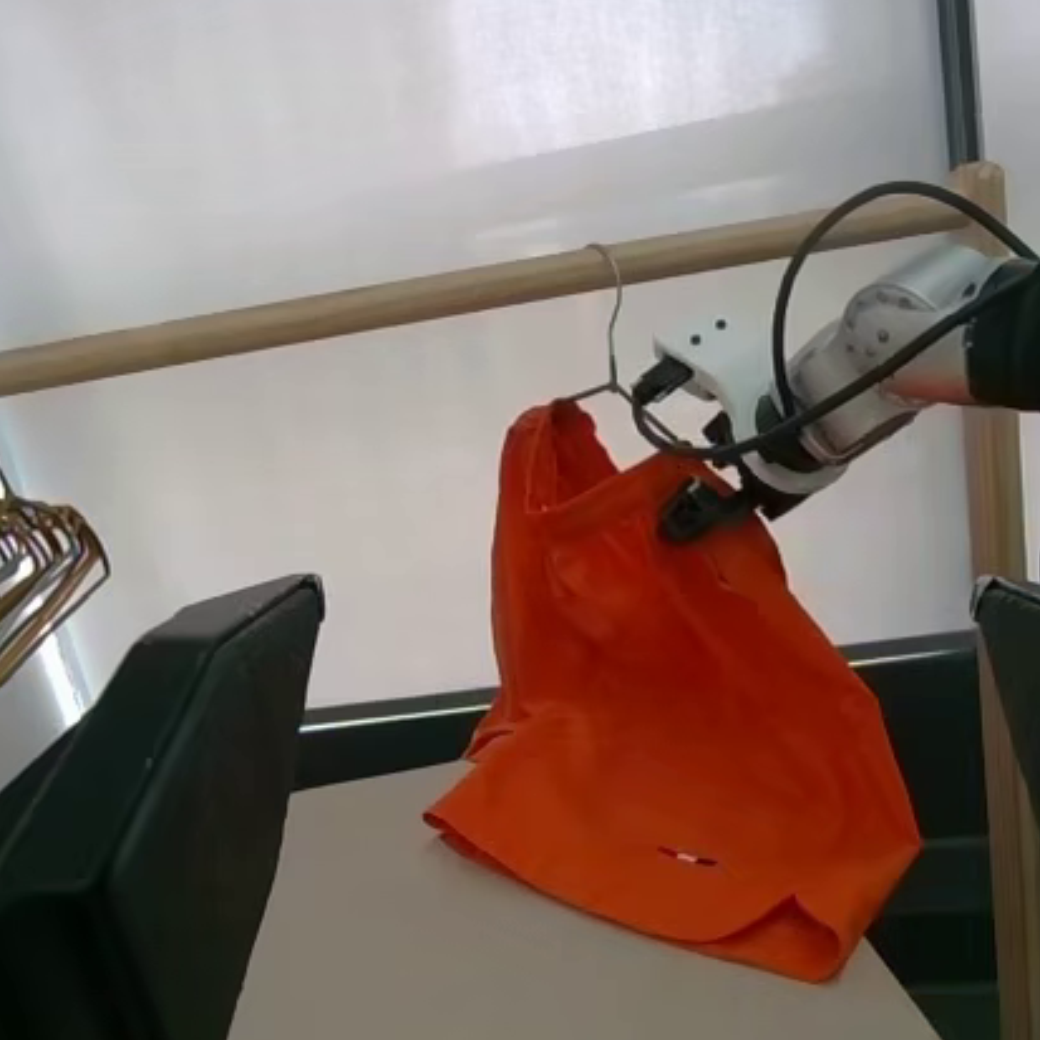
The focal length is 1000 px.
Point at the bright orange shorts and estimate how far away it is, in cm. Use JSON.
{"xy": [658, 711], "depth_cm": 62.2}
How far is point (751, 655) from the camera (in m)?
0.58
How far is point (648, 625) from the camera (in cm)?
62.1
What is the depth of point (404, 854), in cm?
57.6
